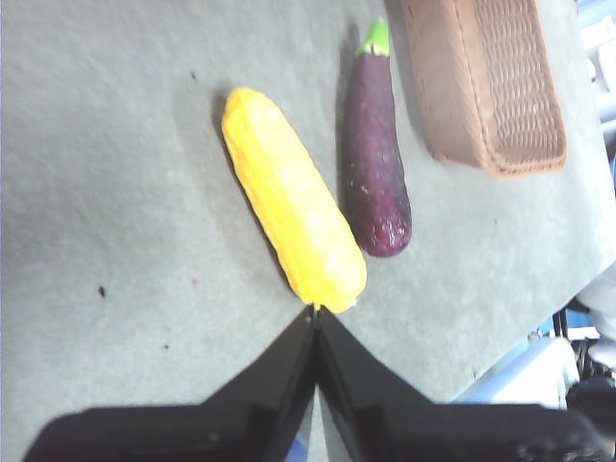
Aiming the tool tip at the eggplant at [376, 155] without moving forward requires 4.0cm to the right and 1.8cm up.
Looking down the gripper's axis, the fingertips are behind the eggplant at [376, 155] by 17.0cm.
